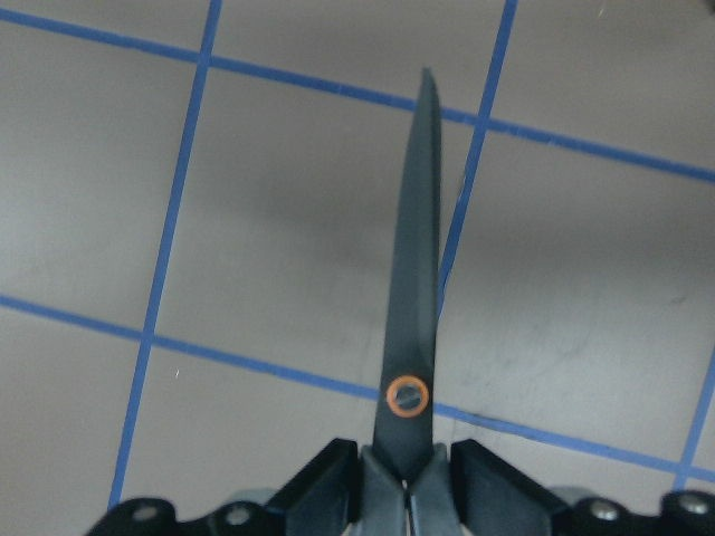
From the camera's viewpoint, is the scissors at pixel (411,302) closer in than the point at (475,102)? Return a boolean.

True

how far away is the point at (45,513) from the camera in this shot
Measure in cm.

Around 47.1 centimetres

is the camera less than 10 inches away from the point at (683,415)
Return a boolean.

False

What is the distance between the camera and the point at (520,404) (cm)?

Around 44.4 centimetres

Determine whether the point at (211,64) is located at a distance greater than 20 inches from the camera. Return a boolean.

False

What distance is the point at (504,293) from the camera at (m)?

Around 0.437 metres

